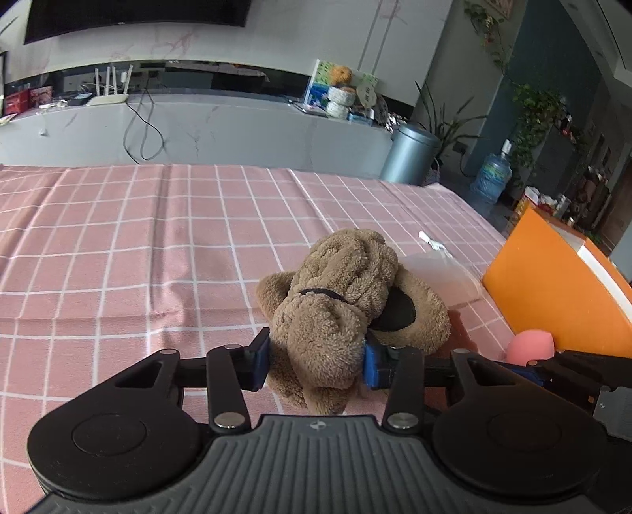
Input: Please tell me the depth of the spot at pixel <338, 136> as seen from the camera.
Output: 144.1 centimeters
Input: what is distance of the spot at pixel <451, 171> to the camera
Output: 217.2 centimeters
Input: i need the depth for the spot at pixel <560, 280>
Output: 22.4 centimeters
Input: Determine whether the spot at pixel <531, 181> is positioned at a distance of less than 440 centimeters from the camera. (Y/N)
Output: Y
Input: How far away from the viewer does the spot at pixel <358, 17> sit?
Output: 119.5 centimeters
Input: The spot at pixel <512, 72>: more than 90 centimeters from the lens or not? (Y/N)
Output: Y
